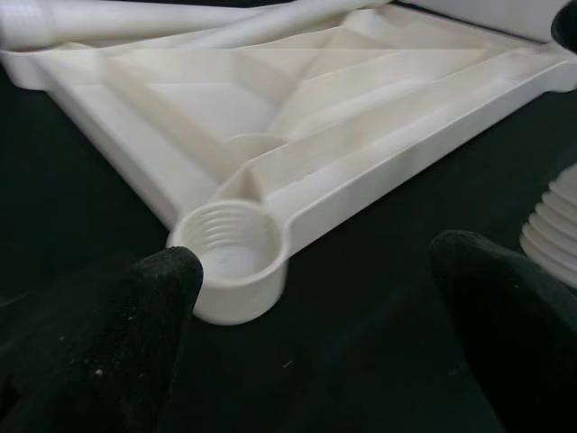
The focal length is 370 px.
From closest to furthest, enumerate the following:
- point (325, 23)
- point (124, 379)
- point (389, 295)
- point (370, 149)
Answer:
point (124, 379) < point (389, 295) < point (370, 149) < point (325, 23)

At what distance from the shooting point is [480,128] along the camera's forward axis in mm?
335

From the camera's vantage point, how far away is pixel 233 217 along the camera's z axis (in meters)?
0.183

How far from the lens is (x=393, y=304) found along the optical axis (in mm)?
199

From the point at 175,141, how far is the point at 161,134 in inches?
0.52

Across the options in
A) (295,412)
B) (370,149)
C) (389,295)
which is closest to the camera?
(295,412)

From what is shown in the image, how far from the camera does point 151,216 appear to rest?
0.757ft

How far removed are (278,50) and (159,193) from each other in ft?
0.847

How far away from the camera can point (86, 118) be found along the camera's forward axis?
0.924 ft

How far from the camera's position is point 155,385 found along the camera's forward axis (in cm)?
7.1

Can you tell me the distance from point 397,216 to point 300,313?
0.351 feet

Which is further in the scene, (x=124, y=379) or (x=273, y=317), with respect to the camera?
(x=273, y=317)

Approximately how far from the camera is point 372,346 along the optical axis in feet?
0.588

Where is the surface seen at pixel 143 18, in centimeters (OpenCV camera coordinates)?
(-15.1, -20.3, 37.2)

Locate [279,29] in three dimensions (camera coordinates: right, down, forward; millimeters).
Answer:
(-14, -222, 429)

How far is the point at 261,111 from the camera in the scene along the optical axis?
0.316 m

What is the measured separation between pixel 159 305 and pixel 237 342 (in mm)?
112

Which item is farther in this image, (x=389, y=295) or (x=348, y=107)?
(x=348, y=107)

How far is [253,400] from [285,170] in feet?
0.400

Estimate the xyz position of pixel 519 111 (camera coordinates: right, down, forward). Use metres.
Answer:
(0.246, -0.115, 0.393)

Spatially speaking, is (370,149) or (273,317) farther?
(370,149)

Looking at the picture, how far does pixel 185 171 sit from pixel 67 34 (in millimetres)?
218

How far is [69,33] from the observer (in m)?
0.337
